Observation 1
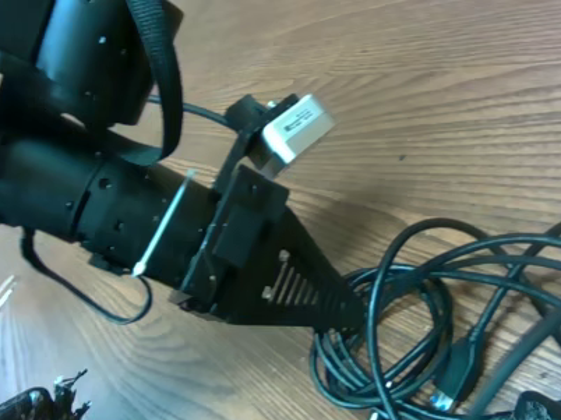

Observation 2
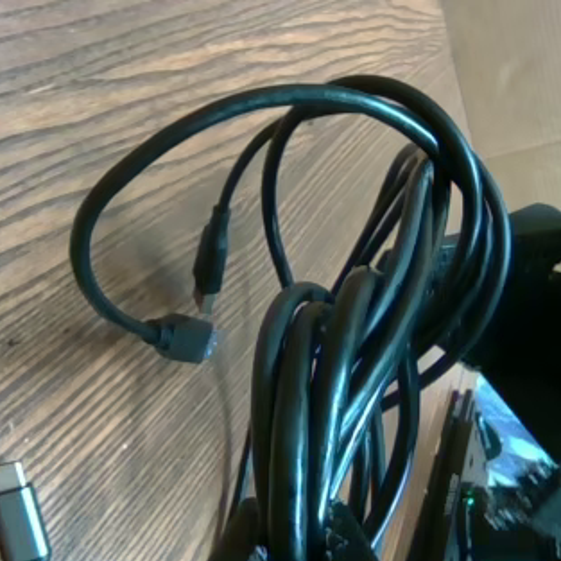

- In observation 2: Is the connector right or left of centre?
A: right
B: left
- B
